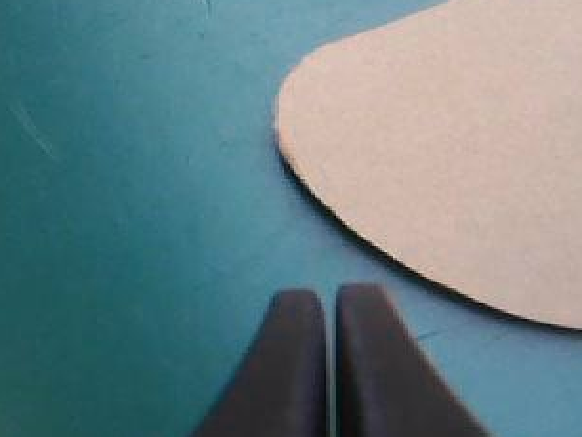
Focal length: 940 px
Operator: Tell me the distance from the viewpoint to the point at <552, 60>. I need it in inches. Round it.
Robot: 9in.
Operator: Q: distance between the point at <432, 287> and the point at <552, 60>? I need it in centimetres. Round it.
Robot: 6cm.
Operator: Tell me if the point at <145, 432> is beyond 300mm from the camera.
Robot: No.
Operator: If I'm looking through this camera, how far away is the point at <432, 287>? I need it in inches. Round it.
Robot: 9in.
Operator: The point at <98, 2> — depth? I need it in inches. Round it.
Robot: 9in.
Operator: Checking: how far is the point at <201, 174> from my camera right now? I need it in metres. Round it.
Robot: 0.23m.
